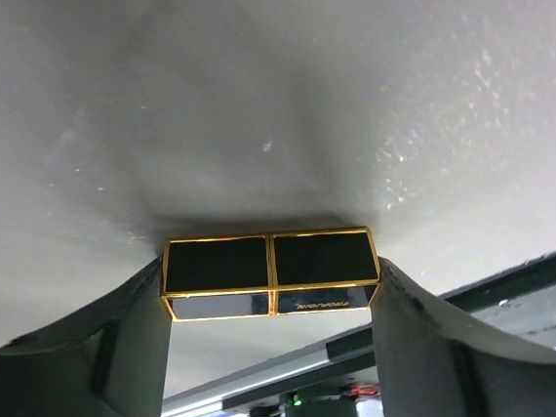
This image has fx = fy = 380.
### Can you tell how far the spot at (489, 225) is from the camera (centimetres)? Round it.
Somewhere near 15 centimetres.

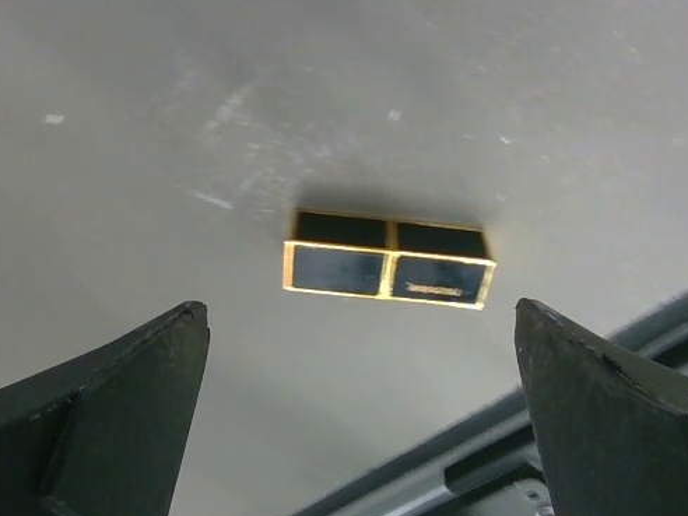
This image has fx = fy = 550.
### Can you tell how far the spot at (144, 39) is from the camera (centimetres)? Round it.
Somewhere near 17 centimetres.

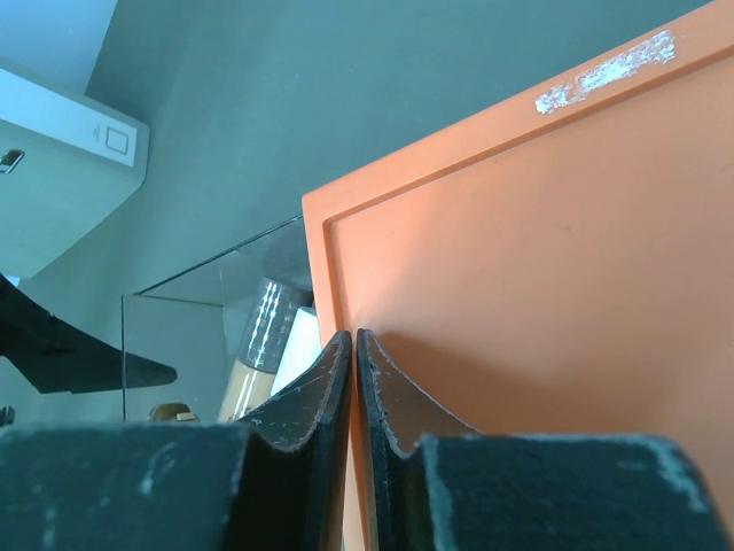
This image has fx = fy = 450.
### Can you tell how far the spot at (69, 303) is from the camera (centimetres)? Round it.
Somewhere near 53 centimetres.

